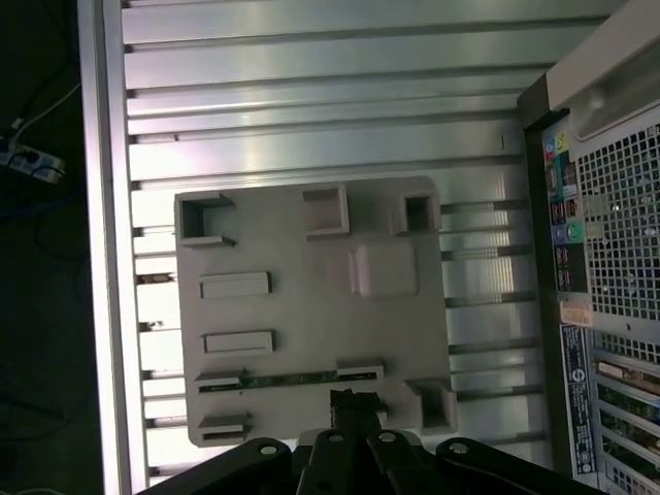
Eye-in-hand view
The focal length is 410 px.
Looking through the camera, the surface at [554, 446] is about 327 mm away.
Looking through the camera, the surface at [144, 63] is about 347 mm away.
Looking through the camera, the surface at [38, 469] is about 1121 mm away.
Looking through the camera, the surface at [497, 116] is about 352 mm away.
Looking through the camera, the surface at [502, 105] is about 352 mm away.
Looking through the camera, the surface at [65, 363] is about 1128 mm away.
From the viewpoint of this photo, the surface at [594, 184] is 279 mm away.
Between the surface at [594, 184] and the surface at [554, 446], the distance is 209 mm.
